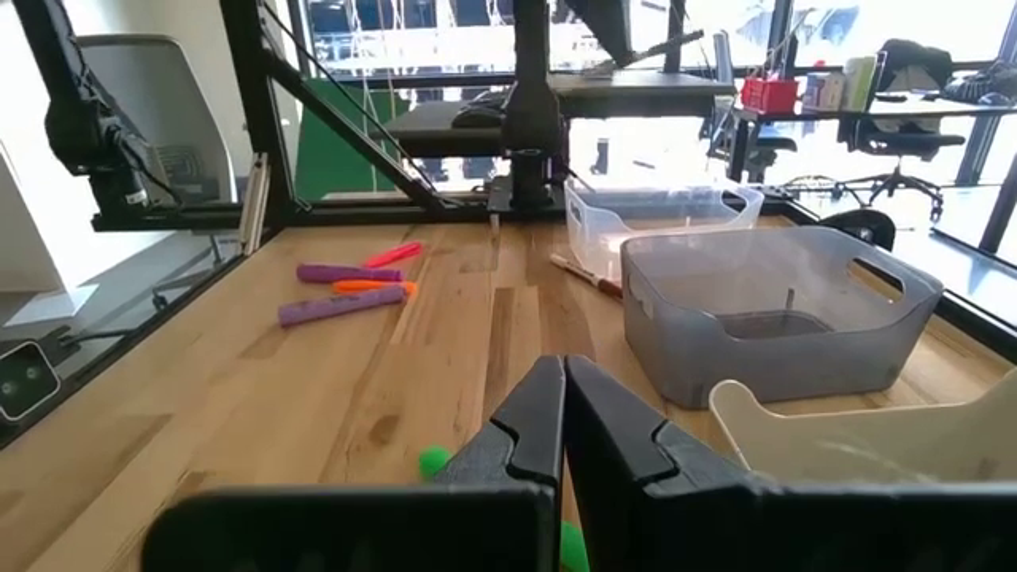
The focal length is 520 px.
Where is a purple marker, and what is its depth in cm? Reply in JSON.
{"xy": [320, 309], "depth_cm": 48.8}
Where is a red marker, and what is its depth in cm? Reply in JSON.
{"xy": [410, 248], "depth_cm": 63.9}
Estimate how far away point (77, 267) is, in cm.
272.4
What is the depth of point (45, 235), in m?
2.54
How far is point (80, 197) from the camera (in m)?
2.72
